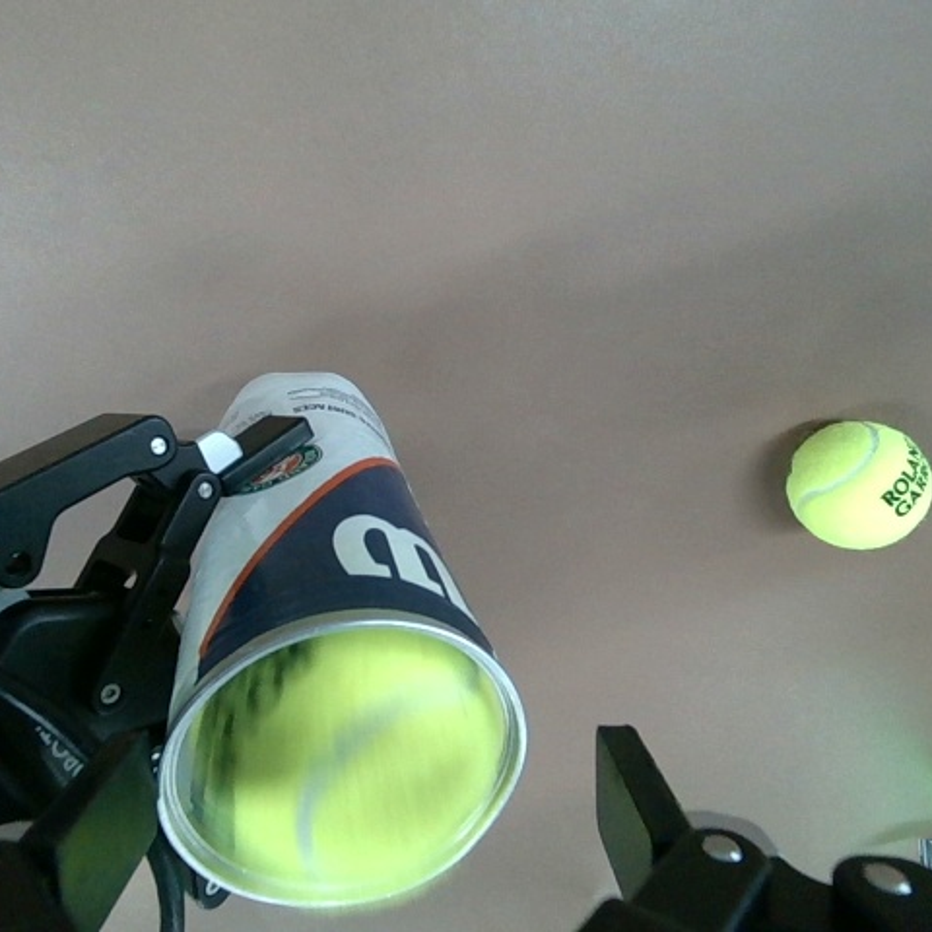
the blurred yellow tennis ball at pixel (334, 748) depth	0.198 metres
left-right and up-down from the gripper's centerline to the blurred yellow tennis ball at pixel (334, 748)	0.013 metres to the left and 0.018 metres down
